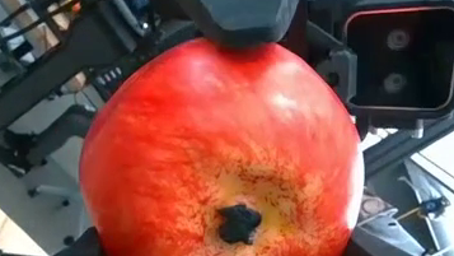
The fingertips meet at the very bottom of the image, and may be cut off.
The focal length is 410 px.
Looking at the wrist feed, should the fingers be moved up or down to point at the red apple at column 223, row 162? up
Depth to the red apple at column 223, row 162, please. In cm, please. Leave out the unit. 8.4
